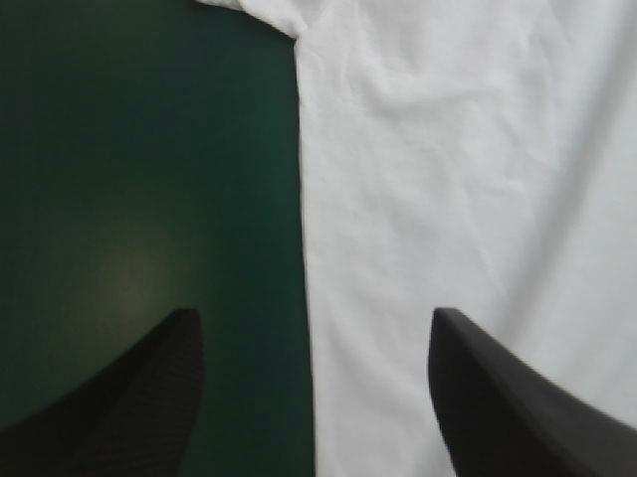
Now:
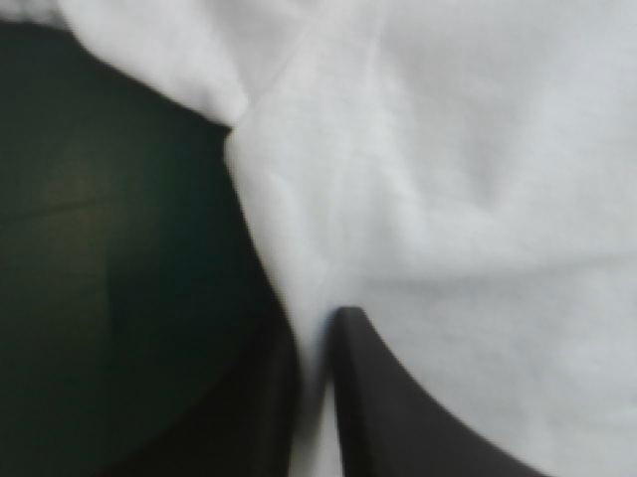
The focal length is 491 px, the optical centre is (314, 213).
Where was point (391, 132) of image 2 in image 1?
[375, 48]
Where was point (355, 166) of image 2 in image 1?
[360, 62]
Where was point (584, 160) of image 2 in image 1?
[462, 55]
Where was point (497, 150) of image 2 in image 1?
[422, 53]
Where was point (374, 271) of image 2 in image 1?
[370, 108]
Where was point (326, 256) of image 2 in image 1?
[348, 100]
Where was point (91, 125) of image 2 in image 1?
[251, 44]
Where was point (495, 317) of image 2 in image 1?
[429, 130]
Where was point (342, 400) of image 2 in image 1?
on the gripper
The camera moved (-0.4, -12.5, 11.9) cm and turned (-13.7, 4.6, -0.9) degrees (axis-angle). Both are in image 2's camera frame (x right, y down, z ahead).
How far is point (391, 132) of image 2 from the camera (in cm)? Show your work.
Match in image 1: (375, 48)
Lens distortion: small
With the camera's turn undone = (375, 48) rotated by (13.7, -4.6, 0.9) degrees = (344, -94)
Shift in y = -94 - 132 = -226 px
Pixels from centre = -94 - 213 = -307 px
Depth = (focal length × move down - pixels from centre × move ahead) / shift = (491 × (-12.5) - (-307) × 11.9) / (-226) = (-6137.5 - (-3653.3)) / (-226) = -2484.2 / (-226) = 11.0 cm
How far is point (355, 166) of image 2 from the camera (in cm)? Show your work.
Match in image 1: (360, 62)
Lens distortion: small
With the camera's turn undone = (360, 62) rotated by (13.7, -4.6, 0.9) degrees = (327, -78)
Shift in y = -78 - 166 = -244 px
Pixels from centre = -78 - 213 = -291 px
Depth = (focal length × move down - pixels from centre × move ahead) / shift = (491 × (-12.5) - (-291) × 11.9) / (-244) = (-6137.5 - (-3462.9)) / (-244) = -2674.6 / (-244) = 11.0 cm
